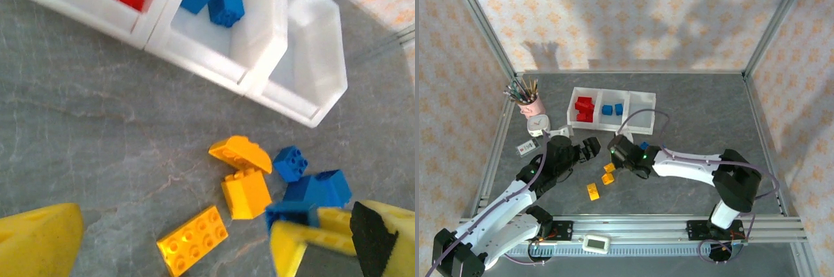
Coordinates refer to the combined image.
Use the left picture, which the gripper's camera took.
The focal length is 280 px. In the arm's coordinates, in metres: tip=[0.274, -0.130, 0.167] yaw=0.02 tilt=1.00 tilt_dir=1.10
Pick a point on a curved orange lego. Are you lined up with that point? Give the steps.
Curved orange lego: at (241, 152)
Where the gripper would land, going straight down: (97, 220)
Error right in the picture ≈ 0.120 m
Error up in the picture ≈ 0.065 m
Picture right, in the arm's axes = (cos(yaw), sin(yaw)) = (cos(0.02), sin(0.02)) = (1.000, 0.020)
Picture up, in the arm's axes = (-sin(yaw), cos(yaw)) = (-0.020, 1.000)
Move = error right × picture right + error up × picture up = 0.120 × (1.000, 0.020) + 0.065 × (-0.020, 1.000) = (0.119, 0.067) m
New position = tip + move = (0.274, -0.130) + (0.119, 0.067) = (0.393, -0.063) m
Length of the move = √(0.119² + 0.067²) = 0.137 m
Lined up (within 0.02 m)? 0.137 ≥ 0.02, so no
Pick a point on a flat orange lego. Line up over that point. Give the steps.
Flat orange lego: at (192, 239)
Where the gripper would land, going straight down: (97, 220)
Error right in the picture ≈ 0.080 m
Error up in the picture ≈ -0.016 m
Picture right, in the arm's axes = (cos(yaw), sin(yaw)) = (cos(0.02), sin(0.02)) = (1.000, 0.020)
Picture up, in the arm's axes = (-sin(yaw), cos(yaw)) = (-0.020, 1.000)
Move = error right × picture right + error up × picture up = 0.080 × (1.000, 0.020) + (-0.016) × (-0.020, 1.000) = (0.080, -0.014) m
New position = tip + move = (0.274, -0.130) + (0.080, -0.014) = (0.354, -0.144) m
Length of the move = √(0.080² + (-0.014)²) = 0.081 m
Lined up already (within 0.02 m)? 0.081 ≥ 0.02, so no
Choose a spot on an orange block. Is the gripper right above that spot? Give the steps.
Orange block: at (246, 194)
Where the gripper would land, going straight down: (97, 220)
Error right in the picture ≈ 0.127 m
Error up in the picture ≈ 0.024 m
Picture right, in the arm's axes = (cos(yaw), sin(yaw)) = (cos(0.02), sin(0.02)) = (1.000, 0.020)
Picture up, in the arm's axes = (-sin(yaw), cos(yaw)) = (-0.020, 1.000)
Move = error right × picture right + error up × picture up = 0.127 × (1.000, 0.020) + 0.024 × (-0.020, 1.000) = (0.127, 0.027) m
New position = tip + move = (0.274, -0.130) + (0.127, 0.027) = (0.401, -0.103) m
Length of the move = √(0.127² + 0.027²) = 0.130 m
Lined up (within 0.02 m)? 0.130 ≥ 0.02, so no
